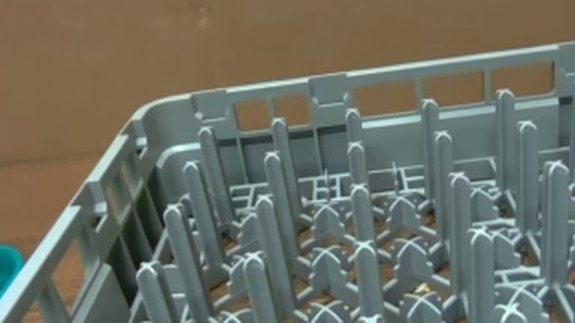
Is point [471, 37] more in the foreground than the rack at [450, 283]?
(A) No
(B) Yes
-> A
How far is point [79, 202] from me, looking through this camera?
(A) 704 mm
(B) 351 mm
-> B
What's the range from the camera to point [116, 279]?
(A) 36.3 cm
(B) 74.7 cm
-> A
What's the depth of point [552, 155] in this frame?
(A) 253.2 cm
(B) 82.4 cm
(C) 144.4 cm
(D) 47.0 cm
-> D
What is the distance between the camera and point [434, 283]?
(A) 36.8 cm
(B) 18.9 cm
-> A
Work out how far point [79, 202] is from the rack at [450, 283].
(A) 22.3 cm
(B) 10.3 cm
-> A
